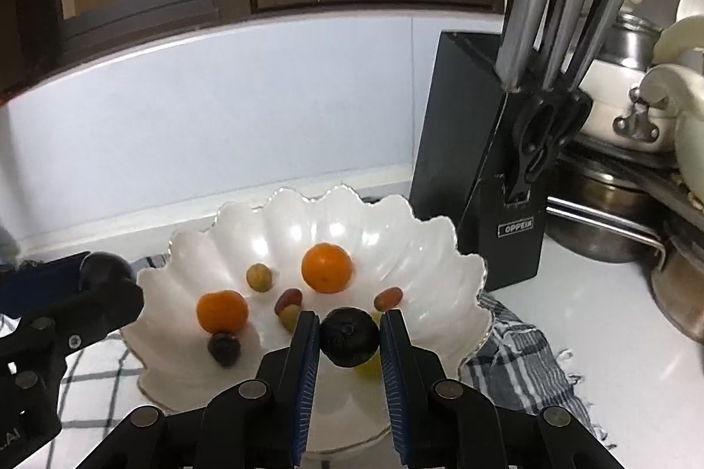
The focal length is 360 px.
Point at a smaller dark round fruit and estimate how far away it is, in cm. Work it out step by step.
Pixel: (349, 336)
Endpoints: (349, 307), (349, 368)
Apparent span = 368 - 307 = 61 px
True span ≈ 2.2 cm
Distance = focal length * true span / apparent span = 360 * 2.2 / 61 = 13.0 cm
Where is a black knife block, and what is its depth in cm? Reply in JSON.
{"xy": [491, 166], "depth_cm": 27.2}
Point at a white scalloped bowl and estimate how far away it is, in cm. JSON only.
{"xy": [419, 242], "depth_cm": 33.2}
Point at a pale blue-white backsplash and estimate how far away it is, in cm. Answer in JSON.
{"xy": [203, 118], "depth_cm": 36.7}
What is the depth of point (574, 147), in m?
0.333
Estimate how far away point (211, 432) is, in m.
0.062
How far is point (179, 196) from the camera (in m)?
0.406
